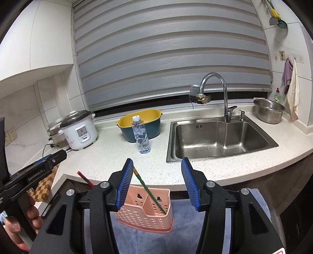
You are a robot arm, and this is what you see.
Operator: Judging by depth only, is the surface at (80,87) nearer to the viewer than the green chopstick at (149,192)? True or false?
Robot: False.
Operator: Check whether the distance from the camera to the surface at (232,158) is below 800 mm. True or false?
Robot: True.
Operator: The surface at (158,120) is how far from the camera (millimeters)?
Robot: About 649 mm from the camera.
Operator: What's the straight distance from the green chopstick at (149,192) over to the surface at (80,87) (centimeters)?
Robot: My estimate is 106.9 cm.
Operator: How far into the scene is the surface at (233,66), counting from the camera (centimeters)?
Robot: The depth is 68.0 cm.
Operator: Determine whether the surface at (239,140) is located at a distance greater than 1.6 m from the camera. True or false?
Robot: False.
